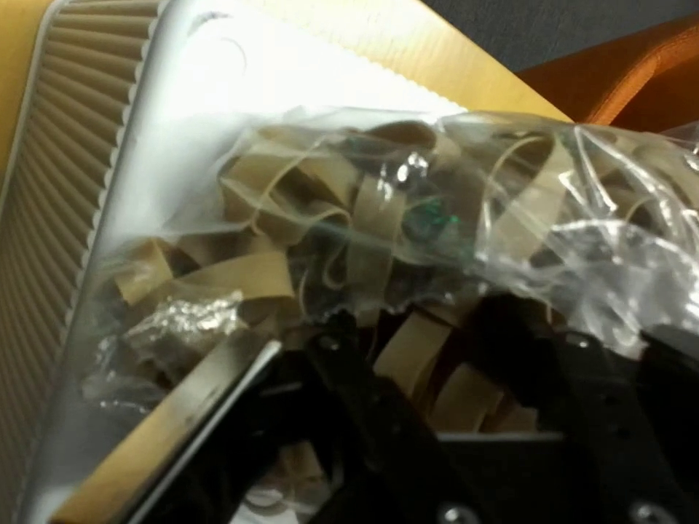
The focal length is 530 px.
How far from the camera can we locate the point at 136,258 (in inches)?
5.69

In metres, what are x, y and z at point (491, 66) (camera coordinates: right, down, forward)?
(0.111, -0.154, 0.423)

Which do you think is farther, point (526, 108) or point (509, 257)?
point (526, 108)

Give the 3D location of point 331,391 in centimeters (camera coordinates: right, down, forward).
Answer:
(-0.4, 2.5, 10.3)

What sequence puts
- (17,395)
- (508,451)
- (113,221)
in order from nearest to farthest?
(508,451), (113,221), (17,395)

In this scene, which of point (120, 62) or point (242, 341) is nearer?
point (242, 341)

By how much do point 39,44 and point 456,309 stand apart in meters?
0.24

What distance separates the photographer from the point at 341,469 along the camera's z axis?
0.09 m

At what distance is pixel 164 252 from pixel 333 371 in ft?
0.21

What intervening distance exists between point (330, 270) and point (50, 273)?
0.10 meters

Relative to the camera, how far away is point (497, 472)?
0.304 feet

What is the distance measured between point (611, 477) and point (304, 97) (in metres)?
0.13

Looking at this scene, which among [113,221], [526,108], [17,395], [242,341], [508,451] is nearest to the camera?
[508,451]

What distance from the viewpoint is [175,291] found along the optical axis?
0.14 metres

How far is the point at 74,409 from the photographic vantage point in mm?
152

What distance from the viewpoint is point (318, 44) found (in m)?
0.17

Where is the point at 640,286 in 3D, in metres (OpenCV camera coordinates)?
(0.077, 0.007, 0.145)

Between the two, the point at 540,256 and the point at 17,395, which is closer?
the point at 540,256

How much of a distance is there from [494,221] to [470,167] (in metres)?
0.02

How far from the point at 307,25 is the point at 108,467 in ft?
0.98

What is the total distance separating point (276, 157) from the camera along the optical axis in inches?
5.93

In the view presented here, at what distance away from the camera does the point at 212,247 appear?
148 mm

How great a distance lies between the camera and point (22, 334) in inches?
7.54
